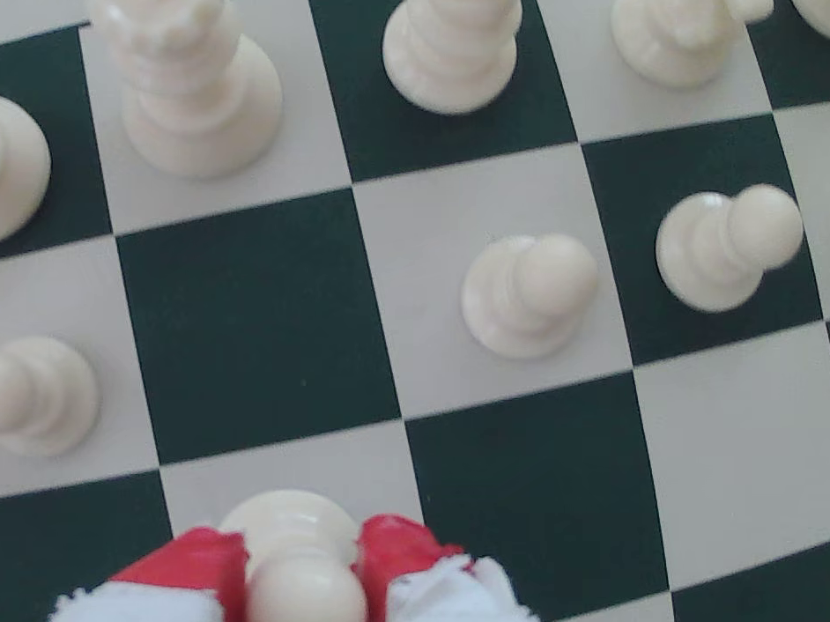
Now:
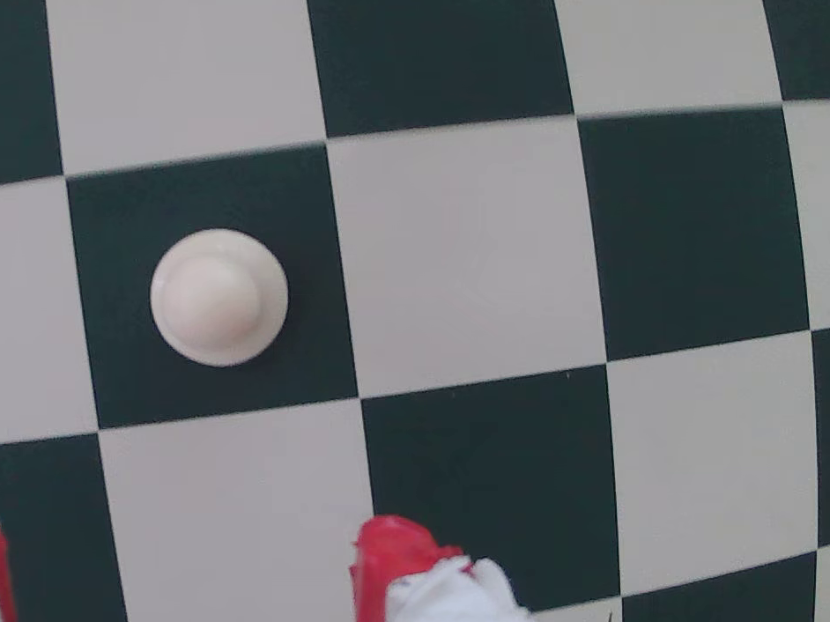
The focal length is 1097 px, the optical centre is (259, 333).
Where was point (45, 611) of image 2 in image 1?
out of view
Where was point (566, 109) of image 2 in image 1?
[664, 594]
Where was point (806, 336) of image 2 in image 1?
out of view
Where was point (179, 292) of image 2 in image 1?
out of view
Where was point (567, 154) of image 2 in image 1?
out of view
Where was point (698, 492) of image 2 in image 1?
out of view
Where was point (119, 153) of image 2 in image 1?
out of view
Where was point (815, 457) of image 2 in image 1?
out of view
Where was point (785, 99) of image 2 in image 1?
out of view
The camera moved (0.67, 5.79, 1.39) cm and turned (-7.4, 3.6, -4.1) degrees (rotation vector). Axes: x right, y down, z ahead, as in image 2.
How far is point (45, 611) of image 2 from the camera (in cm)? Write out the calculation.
Same point in image 1: out of view, so can't triangulate
Depth by eye ≈ 15.5 cm
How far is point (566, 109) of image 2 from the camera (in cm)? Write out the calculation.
Same point in image 1: (664, 594)
Lens distortion: too large to triangulate
Depth by eye ≈ 15.2 cm
